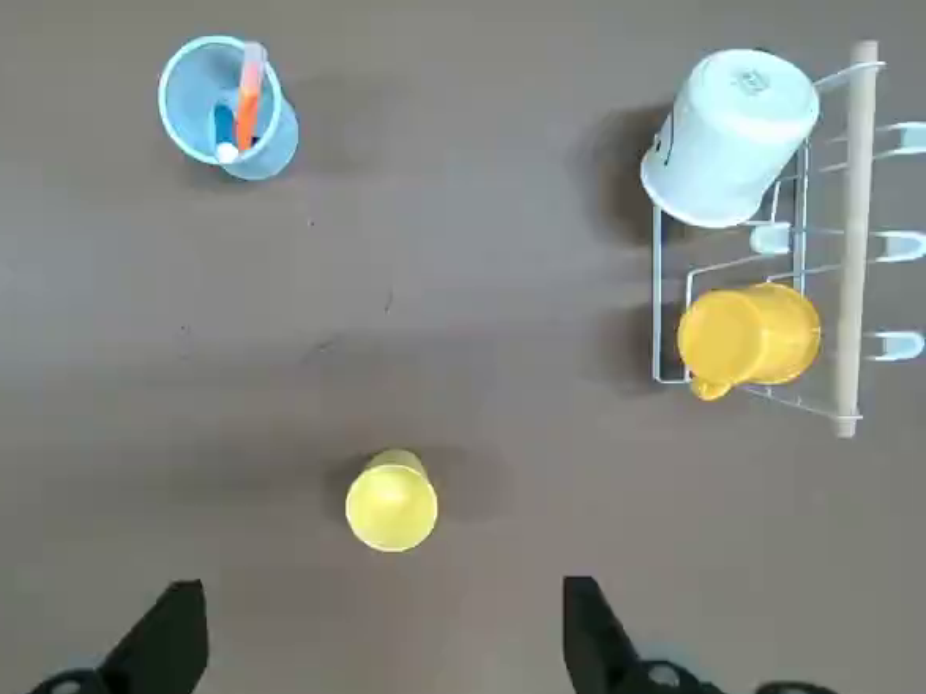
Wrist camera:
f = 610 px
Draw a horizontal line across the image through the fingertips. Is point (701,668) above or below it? Point (701,668) appears below the fingertips in the image.
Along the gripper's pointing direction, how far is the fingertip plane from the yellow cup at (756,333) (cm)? That'd be 25.4 cm.
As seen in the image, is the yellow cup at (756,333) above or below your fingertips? In the image, the yellow cup at (756,333) is above the fingertips.
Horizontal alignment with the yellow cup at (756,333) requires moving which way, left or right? Right, no doubt.
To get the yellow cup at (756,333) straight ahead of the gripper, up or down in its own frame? It's up in the gripper's frame.
